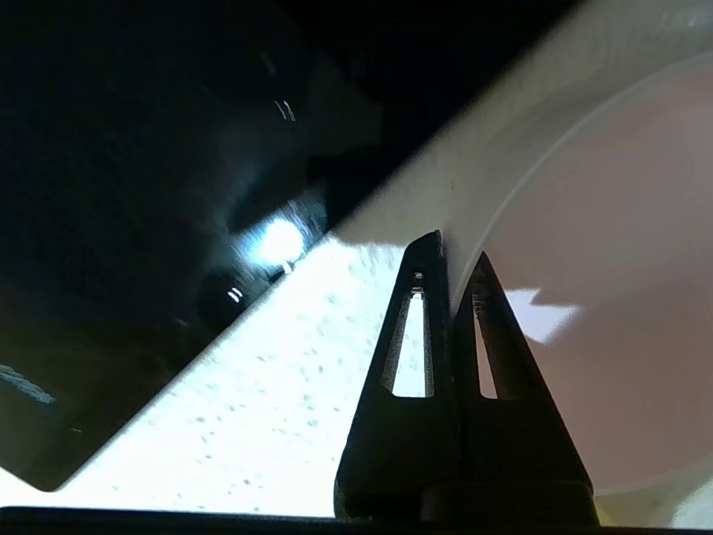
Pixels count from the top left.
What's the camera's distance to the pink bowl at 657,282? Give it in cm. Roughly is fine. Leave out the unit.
17
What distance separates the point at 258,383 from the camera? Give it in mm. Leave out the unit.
189
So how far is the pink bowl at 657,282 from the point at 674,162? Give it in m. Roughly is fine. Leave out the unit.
0.04
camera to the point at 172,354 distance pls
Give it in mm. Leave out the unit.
181
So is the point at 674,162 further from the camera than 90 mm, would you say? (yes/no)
Yes
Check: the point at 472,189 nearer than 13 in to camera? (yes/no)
Yes
